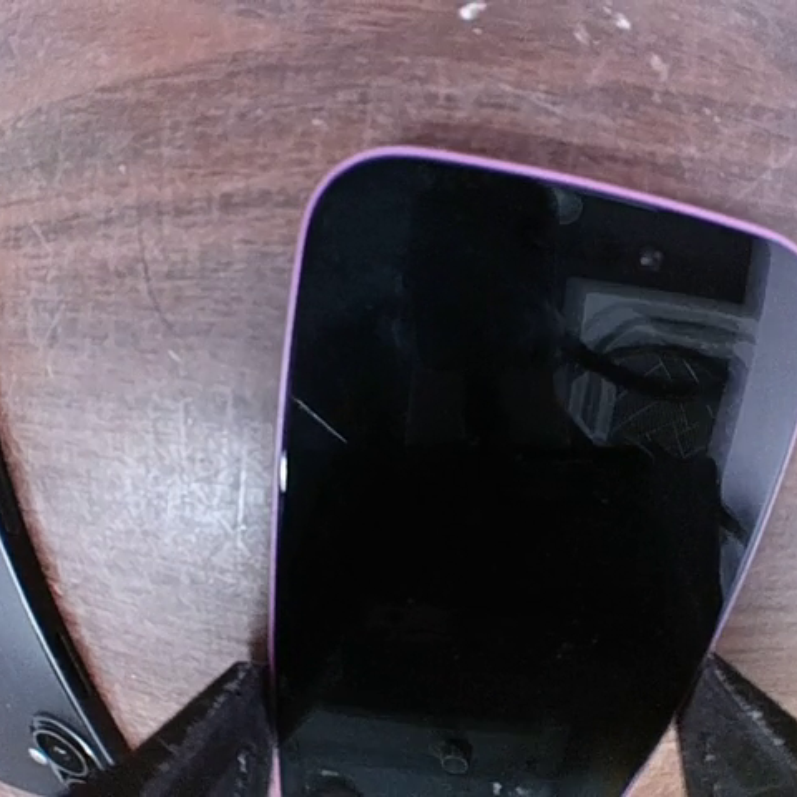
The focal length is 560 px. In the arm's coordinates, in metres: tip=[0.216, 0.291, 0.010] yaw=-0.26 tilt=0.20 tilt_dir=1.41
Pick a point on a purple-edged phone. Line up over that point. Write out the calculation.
Purple-edged phone: pixel (550, 372)
Where the gripper would land: (477, 696)
Error right in the image ≈ 0.011 m
Error up in the image ≈ 0.060 m
Image right, in the arm's axes = (cos(yaw), sin(yaw)) = (cos(-0.26), sin(-0.26)) = (0.966, -0.257)
Image up, in the arm's axes = (-sin(yaw), cos(yaw)) = (0.257, 0.966)
Move = error right × image right + error up × image up = 0.011 × (0.966, -0.257) + 0.060 × (0.257, 0.966) = (0.026, 0.055) m
Goal = tip + move = (0.216, 0.291) + (0.026, 0.055) = (0.242, 0.346) m
Distance to move = √(0.026² + 0.055²) = 0.061 m
Lined up to begin with (within 0.02 m)? 0.061 ≥ 0.02, so no
